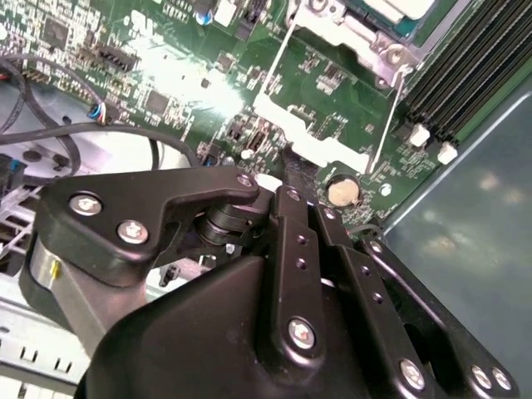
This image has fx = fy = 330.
required jaw opening for the chip seen at (x=54, y=32) ... 1.2 cm
the chip seen at (x=54, y=32) range from camera ... 16.6 cm
